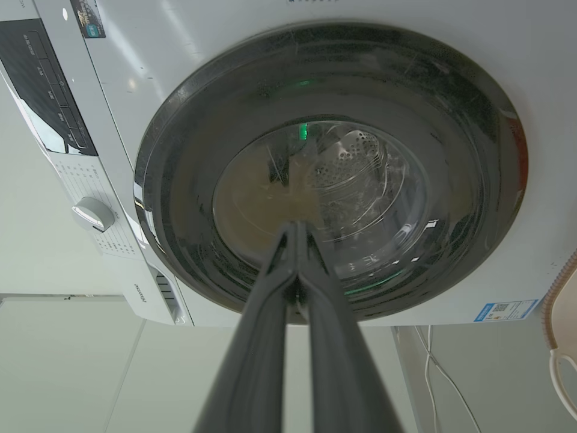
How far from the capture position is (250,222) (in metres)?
0.472

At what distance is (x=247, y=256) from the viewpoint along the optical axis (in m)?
0.487

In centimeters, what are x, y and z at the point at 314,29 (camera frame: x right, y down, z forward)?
(2.4, -17.6, 27.5)

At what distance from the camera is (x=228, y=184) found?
40.6cm

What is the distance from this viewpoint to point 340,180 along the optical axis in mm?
442

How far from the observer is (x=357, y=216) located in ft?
1.589

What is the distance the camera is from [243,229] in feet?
1.546

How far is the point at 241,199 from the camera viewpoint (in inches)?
17.27

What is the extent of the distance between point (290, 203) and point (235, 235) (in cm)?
9.8

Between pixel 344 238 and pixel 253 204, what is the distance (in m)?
0.172

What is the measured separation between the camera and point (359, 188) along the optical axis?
1.470 feet

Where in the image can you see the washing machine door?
(451, 150)

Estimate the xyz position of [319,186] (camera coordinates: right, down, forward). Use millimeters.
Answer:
(46, -47, 449)
